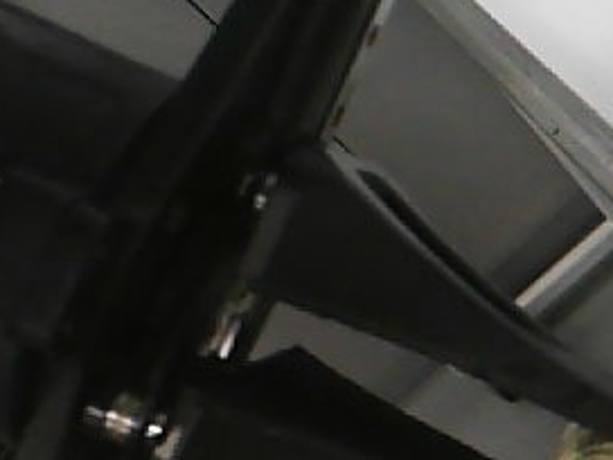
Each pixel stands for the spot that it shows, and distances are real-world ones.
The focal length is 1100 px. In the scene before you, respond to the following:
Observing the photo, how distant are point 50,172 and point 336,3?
0.053m

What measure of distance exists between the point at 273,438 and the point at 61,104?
0.059 m

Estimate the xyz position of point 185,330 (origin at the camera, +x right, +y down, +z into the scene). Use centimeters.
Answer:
(-1.8, 1.6, 17.4)

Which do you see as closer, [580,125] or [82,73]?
[82,73]

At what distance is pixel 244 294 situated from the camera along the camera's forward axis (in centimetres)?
17.7

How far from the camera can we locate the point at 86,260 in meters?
0.161

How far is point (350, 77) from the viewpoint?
0.188 metres

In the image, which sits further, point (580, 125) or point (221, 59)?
point (580, 125)

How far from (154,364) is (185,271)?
0.59 inches

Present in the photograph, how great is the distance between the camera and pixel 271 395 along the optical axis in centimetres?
17.4

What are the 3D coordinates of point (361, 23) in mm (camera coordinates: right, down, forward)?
(9, -34, 187)

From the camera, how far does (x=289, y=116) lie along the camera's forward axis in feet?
0.590

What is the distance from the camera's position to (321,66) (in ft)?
0.599

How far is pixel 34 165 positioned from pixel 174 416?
0.139ft

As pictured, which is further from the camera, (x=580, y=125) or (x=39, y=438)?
(x=580, y=125)

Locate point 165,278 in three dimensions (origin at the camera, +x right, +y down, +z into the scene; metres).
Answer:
(-0.021, 0.007, 0.173)

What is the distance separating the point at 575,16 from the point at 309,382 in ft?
0.740

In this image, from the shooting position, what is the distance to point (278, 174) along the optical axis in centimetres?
17.1

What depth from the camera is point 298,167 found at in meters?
0.169

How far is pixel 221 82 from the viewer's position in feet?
0.559
